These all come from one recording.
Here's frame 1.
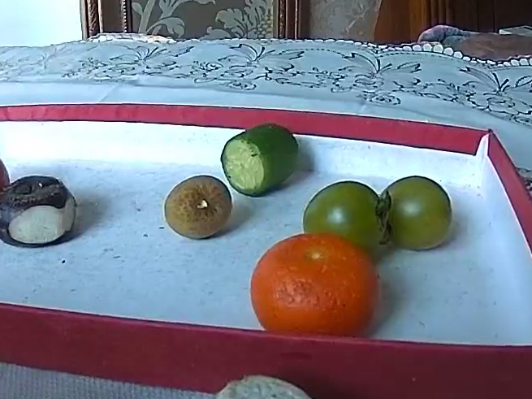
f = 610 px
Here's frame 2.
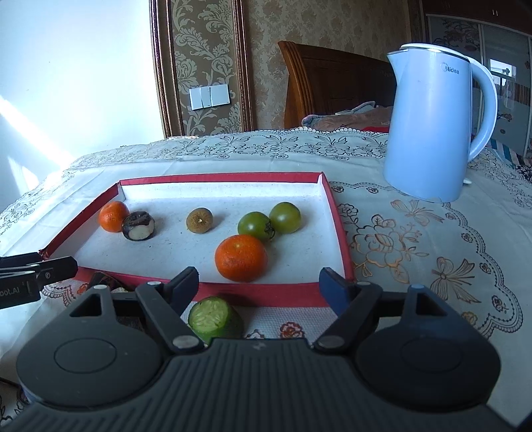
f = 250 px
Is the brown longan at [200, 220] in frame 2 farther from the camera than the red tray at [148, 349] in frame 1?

yep

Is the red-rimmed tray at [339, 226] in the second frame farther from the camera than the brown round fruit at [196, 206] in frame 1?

nope

